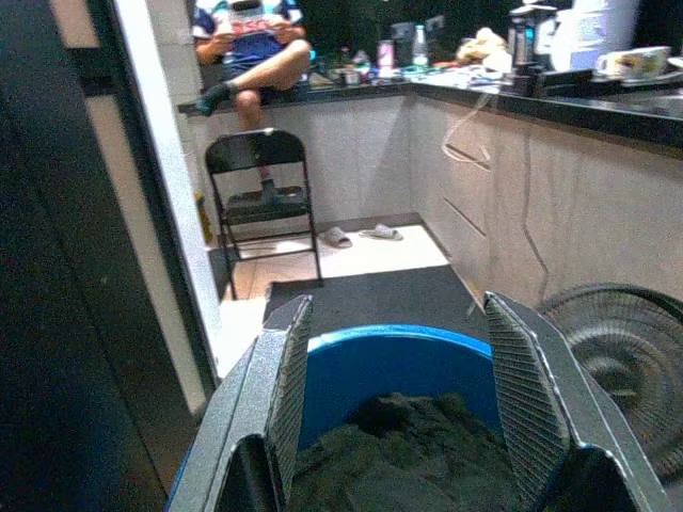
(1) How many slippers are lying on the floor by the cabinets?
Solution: There are two slippers.
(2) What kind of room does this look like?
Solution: A kitchen or pantry area
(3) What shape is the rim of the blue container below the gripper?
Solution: Round
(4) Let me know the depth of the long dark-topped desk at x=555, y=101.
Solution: 977 millimetres.
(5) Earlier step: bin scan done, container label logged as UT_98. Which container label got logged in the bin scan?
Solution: UT_98
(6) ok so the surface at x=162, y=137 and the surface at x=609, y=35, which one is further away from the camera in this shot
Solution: The surface at x=609, y=35.
